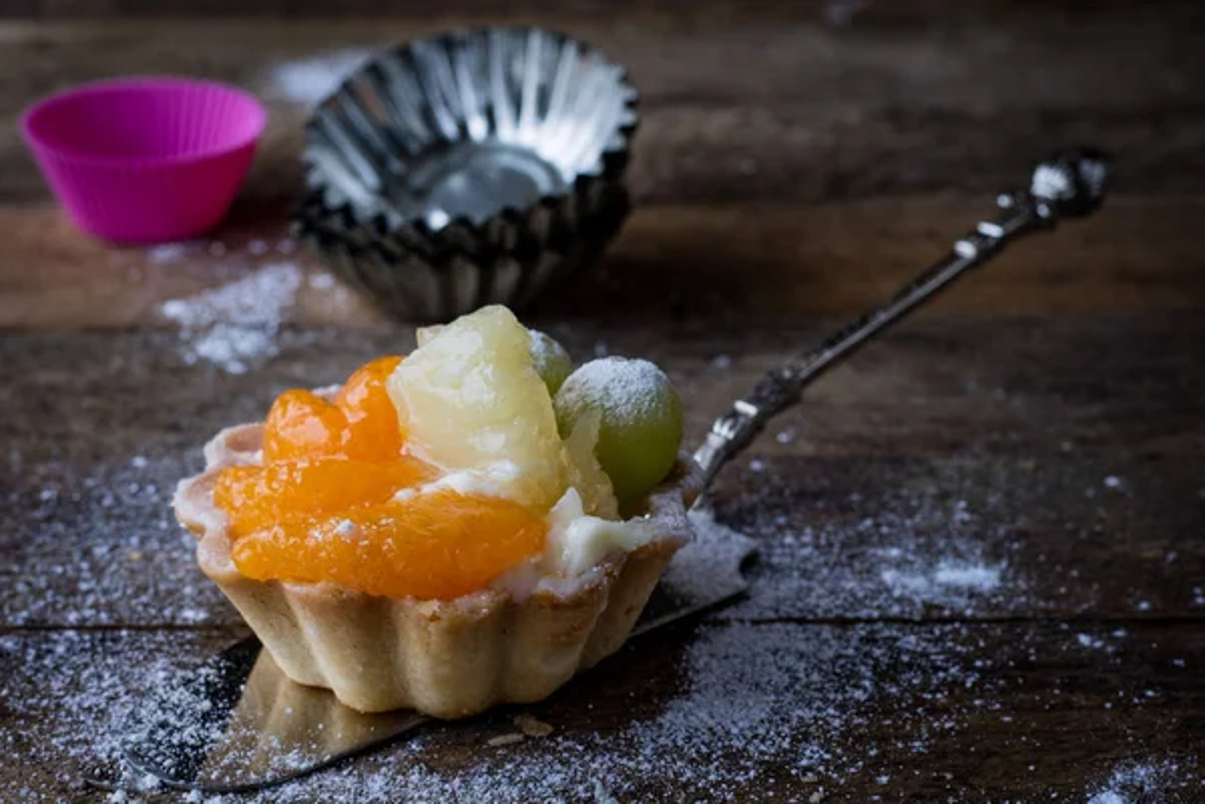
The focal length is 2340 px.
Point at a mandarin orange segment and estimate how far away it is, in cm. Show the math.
Position in the image: (400, 547)
Edges: (235, 559), (545, 535)
Size in pixels = √((545 - 235)² + (559 - 535)²) = 311 px
Actual size ≈ 4.8 cm
Distance = focal length × actual size / size in pixels = 2340 × 4.8 / 311 = 36.1 cm
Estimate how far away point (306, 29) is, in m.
0.669
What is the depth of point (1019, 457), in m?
0.459
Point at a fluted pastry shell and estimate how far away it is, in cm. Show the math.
Position in the image: (436, 630)
Edges: (203, 569), (629, 626)
Size in pixels = √((629 - 203)² + (626 - 569)²) = 430 px
Actual size ≈ 6.9 cm
Distance = focal length × actual size / size in pixels = 2340 × 6.9 / 430 = 37.5 cm
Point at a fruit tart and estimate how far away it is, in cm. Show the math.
Position in the image: (448, 517)
Edges: (203, 569), (693, 465)
Size in pixels = √((693 - 203)² + (569 - 465)²) = 501 px
Actual size ≈ 8.0 cm
Distance = focal length × actual size / size in pixels = 2340 × 8.0 / 501 = 37.4 cm
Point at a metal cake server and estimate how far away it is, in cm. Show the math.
Position in the image: (316, 728)
Edges: (99, 784), (1103, 189)
Size in pixels = √((1103 - 99)² + (784 - 189)²) = 1167 px
Actual size ≈ 19.4 cm
Distance = focal length × actual size / size in pixels = 2340 × 19.4 / 1167 = 38.9 cm
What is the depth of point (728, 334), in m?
0.503
